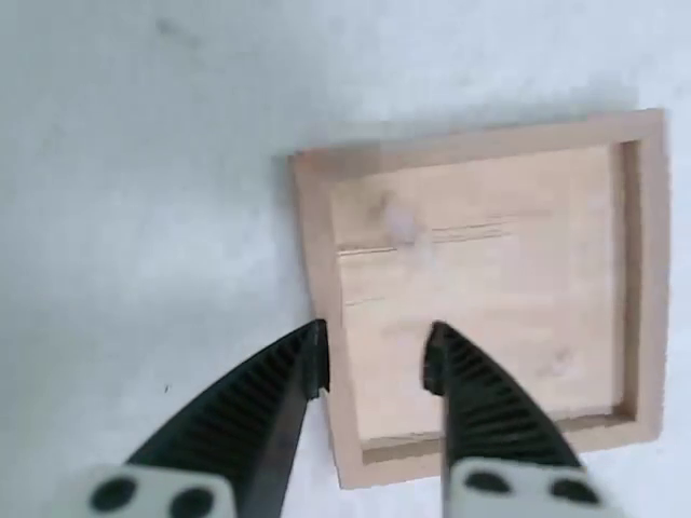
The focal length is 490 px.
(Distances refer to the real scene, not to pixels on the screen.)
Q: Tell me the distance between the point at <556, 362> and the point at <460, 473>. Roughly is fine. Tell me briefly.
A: Around 0.13 m, point to point.
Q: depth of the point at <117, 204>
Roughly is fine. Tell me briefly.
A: Roughly 0.16 m from the viewpoint.
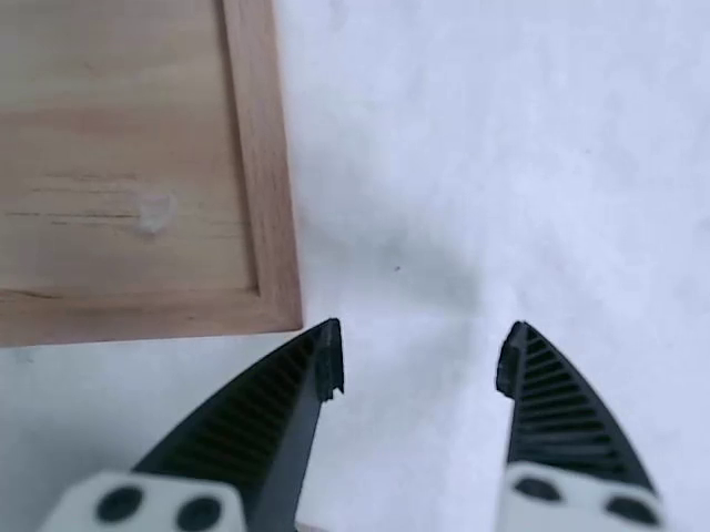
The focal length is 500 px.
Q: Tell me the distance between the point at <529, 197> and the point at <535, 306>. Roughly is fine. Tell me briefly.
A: Around 0.03 m, point to point.
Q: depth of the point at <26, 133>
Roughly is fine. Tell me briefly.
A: Roughly 0.13 m from the viewpoint.
